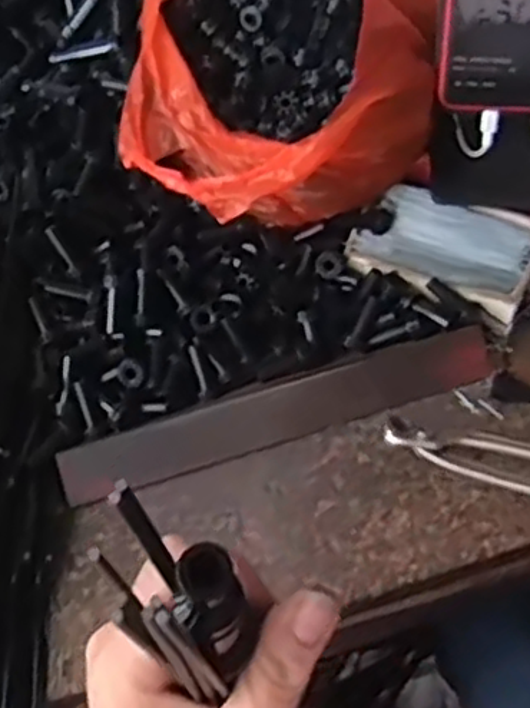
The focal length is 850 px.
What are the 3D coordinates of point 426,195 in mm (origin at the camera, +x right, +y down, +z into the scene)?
(120, -117, 620)

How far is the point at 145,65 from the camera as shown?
1.985ft

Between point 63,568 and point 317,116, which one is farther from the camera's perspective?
point 317,116

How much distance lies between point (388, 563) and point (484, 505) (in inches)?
2.86

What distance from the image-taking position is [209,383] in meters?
0.572

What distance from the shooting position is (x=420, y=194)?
24.50 inches

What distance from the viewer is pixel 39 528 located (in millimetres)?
516

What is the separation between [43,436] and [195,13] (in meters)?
0.333

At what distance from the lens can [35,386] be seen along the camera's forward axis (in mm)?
547

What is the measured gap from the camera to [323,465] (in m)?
0.545

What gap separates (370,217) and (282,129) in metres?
0.093

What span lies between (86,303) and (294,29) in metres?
0.255

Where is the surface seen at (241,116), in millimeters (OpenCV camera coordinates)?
(-17, -169, 593)

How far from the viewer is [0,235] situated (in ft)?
1.906

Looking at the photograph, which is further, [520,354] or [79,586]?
[520,354]

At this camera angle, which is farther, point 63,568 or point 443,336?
point 443,336

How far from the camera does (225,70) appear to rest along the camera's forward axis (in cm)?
60.4

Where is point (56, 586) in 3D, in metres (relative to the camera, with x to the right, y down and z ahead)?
(-0.122, 0.135, 0.509)

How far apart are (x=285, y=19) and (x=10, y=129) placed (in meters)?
0.225

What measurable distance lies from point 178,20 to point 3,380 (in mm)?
299

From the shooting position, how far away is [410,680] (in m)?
1.166
